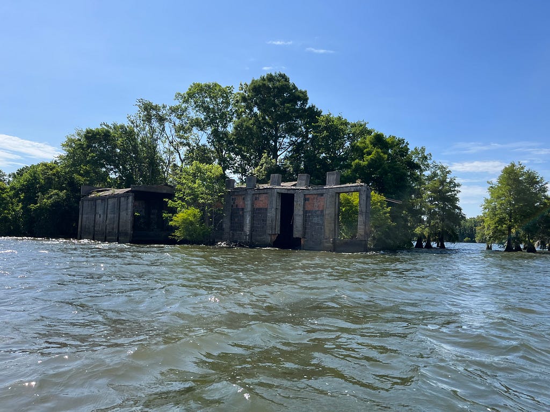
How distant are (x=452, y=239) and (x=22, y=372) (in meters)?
46.8

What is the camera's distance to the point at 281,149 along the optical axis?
147ft

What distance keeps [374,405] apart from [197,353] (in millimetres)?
2170

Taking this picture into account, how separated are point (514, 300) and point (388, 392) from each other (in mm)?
7360

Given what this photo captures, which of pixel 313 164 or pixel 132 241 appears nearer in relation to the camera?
pixel 132 241

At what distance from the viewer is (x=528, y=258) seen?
27969 mm

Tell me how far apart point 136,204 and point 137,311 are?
1282 inches

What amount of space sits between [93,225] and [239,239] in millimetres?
15390

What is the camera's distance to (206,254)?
1983cm

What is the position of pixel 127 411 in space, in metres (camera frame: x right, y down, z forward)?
(-1.19, 1.67, 3.05)

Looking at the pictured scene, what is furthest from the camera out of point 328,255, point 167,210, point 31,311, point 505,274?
point 167,210

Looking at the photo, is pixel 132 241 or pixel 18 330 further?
pixel 132 241

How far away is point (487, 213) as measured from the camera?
132 ft

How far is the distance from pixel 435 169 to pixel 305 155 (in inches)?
749

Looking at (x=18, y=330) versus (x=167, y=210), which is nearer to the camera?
(x=18, y=330)

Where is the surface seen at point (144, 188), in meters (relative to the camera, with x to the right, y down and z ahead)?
(-10.64, -1.42, 30.67)

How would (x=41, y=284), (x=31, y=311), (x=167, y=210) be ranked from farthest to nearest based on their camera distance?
(x=167, y=210) → (x=41, y=284) → (x=31, y=311)

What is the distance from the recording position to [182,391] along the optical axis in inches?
137

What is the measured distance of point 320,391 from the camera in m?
3.56

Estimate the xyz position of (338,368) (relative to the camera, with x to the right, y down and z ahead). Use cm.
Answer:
(70, 179, 414)

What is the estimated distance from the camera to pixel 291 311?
683cm

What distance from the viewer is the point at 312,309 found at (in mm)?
7000

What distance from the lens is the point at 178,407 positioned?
3.14 metres
